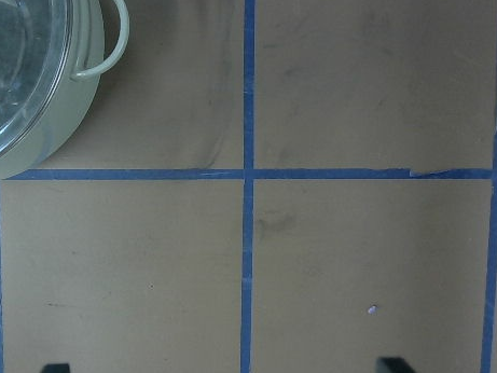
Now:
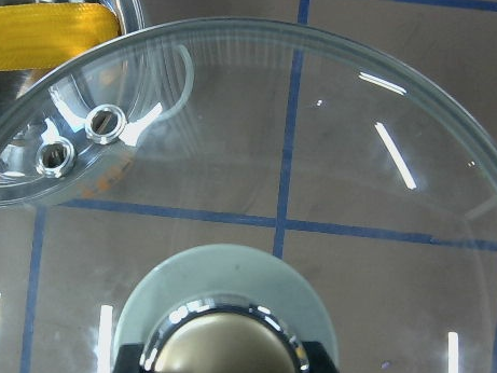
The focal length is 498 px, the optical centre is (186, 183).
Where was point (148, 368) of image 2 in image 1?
moved
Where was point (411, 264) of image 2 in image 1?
[391, 203]
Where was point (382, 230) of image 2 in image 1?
[357, 169]
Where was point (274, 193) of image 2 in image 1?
[238, 142]
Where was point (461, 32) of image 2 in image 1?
out of view
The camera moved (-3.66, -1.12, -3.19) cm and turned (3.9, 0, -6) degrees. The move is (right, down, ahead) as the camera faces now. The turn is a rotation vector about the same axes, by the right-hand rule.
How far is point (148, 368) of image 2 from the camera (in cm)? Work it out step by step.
In image 1: it moved, so can't triangulate
Depth by eye: about 13.7 cm
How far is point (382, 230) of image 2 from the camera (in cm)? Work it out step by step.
In image 1: (357, 169)
Lens distortion: small
Corrected for the turn = (357, 169) rotated by (-3.9, 0, 6) degrees = (356, 221)
Disparity in x = 356 - 382 = -26 px
Pixels from centre = 356 - 186 = 170 px
Depth = (focal length * move right - pixels from centre * move ahead) / disparity = (498 * (-3.66) - 170 * (-3.19)) / (-26) = (-1822.68 - (-542.3)) / (-26) = -1280.38 / (-26) = 49.2 cm
